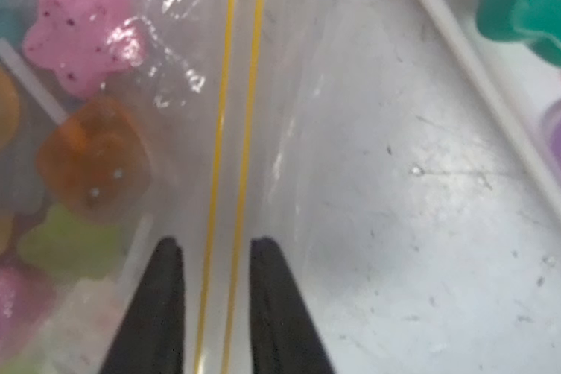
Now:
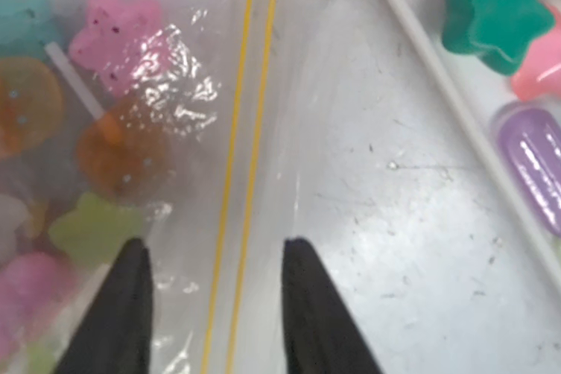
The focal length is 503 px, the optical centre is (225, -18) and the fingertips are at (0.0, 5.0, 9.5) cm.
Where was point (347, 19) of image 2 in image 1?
out of view
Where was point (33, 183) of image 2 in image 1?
out of view
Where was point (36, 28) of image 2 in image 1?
out of view
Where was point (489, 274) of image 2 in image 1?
[536, 297]
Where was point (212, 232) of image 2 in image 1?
[199, 244]
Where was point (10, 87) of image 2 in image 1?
out of view
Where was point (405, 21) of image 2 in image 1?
[427, 0]
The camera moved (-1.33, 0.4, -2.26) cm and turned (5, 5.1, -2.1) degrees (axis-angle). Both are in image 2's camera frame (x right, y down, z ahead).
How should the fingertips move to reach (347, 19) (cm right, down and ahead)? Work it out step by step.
Same point in image 1: out of view, so can't triangulate
Depth by eye ≈ 12.7 cm
Right of the camera = (x - centre x) · depth / focal length = (347 - 225) · 12.7 / 503 = 3.1 cm
Down from the camera = (y - centre y) · depth / focal length = (19 - (-18)) · 12.7 / 503 = 0.9 cm
Offset = (right, down, depth) - fingertips = (3.1, 0.9, 12.7) - (0.0, 5.0, 9.5) = (3.1, -4.1, 3.2) cm
Is that point where the fingertips would close? no
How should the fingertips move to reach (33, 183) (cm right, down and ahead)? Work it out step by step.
Same point in image 1: out of view, so can't triangulate
Depth by eye ≈ 11.7 cm
Right of the camera ≈ -4.5 cm
Down from the camera ≈ 4.4 cm
Offset = (right, down, depth) - fingertips = (-4.5, 4.4, 11.7) - (0.0, 5.0, 9.5) = (-4.5, -0.6, 2.2) cm
Is that point where the fingertips would close? no
